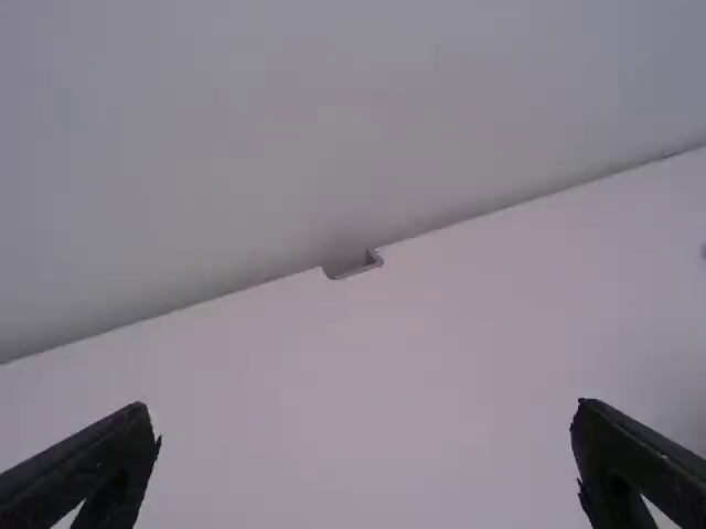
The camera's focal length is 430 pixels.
1. Tell me how far into the scene pixel x=658, y=331 sits, measured from the camera.
[A] 395 mm [B] 679 mm [C] 229 mm
A
2. Tell me how far into the scene pixel x=46, y=219 sits, measured from the camera.
[A] 1214 mm [B] 363 mm [C] 664 mm [D] 199 mm
B
3. Tell me how far into the scene pixel x=154, y=133 sits, measured from the camera.
[A] 205 mm [B] 362 mm [C] 639 mm [D] 116 mm
B
4. Tell me how far into the scene pixel x=505, y=261 sits, measured from the camera.
[A] 918 mm [B] 483 mm
B
